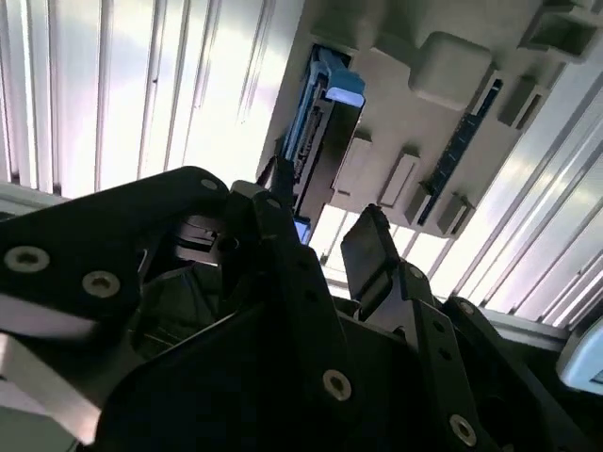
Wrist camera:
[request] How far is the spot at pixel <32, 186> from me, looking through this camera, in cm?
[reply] approx. 36.8 cm
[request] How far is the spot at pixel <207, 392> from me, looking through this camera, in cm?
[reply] approx. 6.2 cm
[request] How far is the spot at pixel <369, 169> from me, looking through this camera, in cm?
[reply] approx. 34.2 cm
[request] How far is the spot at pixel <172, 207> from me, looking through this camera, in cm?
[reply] approx. 9.1 cm
